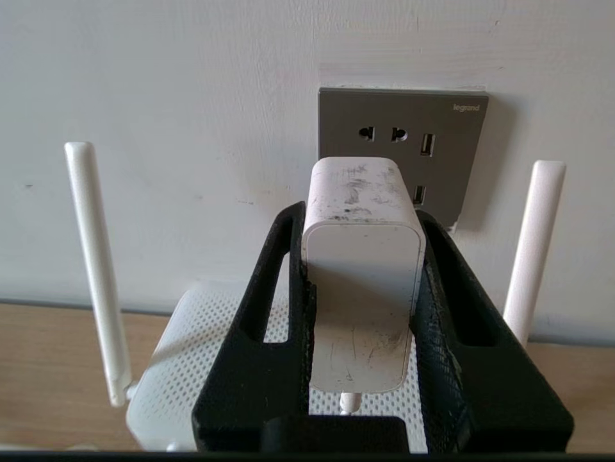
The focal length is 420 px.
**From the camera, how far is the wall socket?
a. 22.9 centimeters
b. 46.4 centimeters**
a

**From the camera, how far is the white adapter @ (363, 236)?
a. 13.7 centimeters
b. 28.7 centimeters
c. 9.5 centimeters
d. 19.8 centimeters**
c

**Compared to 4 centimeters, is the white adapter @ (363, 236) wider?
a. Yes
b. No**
b

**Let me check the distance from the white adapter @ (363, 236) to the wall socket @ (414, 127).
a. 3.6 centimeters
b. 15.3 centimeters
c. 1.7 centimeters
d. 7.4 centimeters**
b

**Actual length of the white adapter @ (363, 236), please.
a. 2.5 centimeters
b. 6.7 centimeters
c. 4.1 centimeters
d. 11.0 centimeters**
b

